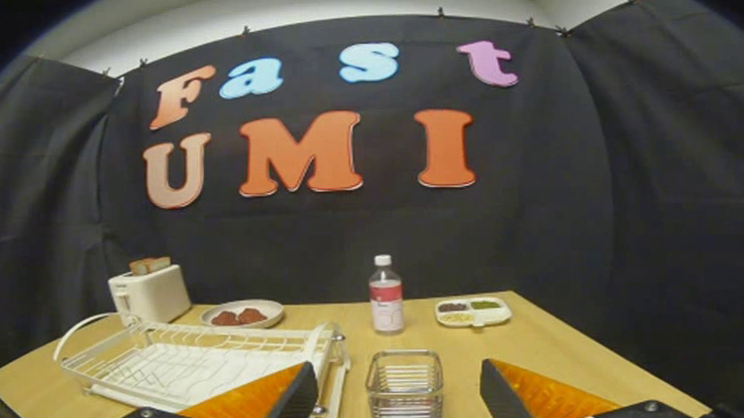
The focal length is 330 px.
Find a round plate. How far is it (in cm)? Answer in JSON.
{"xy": [243, 313], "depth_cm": 69.4}
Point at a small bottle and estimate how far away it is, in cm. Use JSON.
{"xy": [386, 295], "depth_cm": 58.2}
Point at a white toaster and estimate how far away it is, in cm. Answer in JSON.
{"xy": [149, 291], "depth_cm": 58.2}
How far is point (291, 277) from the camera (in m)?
0.86
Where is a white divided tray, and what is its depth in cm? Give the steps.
Location: (473, 312)
Edges: (435, 313), (511, 313)
Size in pixels = 511 - 435 = 76 px
True size ~ 16.1 cm
Distance from the camera = focal length * true size / size in pixels = 330 * 16.1 / 76 = 69.9 cm
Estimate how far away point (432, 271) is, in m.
0.86
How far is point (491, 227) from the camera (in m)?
0.85
